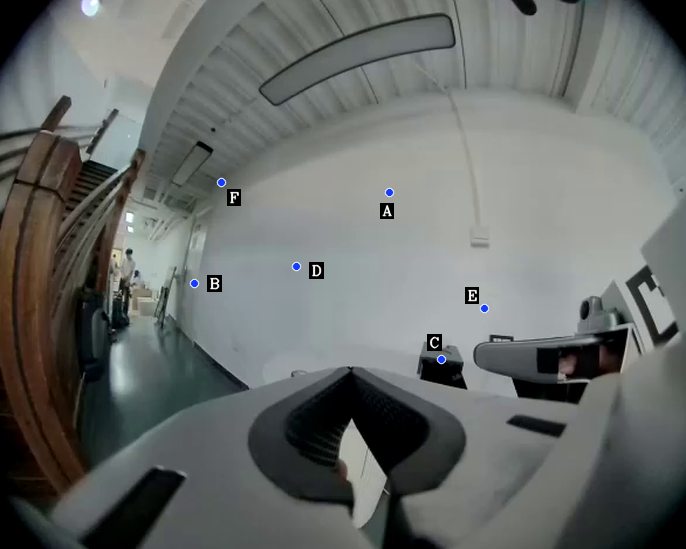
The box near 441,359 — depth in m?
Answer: 0.507
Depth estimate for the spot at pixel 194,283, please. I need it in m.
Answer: 2.171
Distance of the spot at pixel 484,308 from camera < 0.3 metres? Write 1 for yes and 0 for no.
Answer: 0
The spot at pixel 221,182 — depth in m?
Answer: 2.343
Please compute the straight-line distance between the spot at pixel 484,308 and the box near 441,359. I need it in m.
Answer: 0.356
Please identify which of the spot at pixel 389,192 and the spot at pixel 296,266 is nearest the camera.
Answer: spot at pixel 389,192
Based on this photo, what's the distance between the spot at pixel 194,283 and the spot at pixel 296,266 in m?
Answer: 2.087
